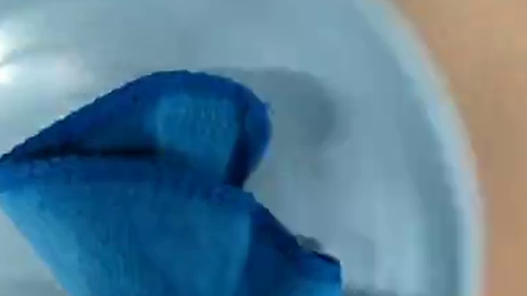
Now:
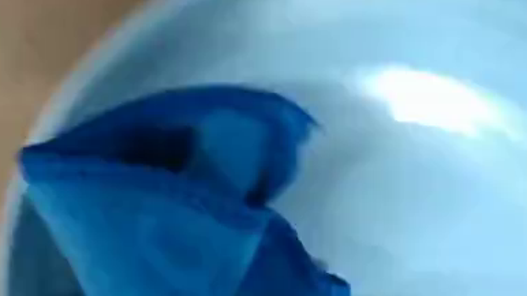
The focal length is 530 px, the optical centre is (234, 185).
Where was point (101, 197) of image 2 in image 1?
moved
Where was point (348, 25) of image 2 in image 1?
out of view
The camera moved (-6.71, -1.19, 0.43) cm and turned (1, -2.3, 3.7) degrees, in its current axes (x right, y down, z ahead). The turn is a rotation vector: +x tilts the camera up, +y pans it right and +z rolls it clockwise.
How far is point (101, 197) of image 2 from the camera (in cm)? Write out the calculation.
Same point in image 1: it moved, so can't triangulate
Depth ≈ 10.3 cm
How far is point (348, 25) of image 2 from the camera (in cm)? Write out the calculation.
Same point in image 1: out of view, so can't triangulate
Depth ≈ 12.3 cm
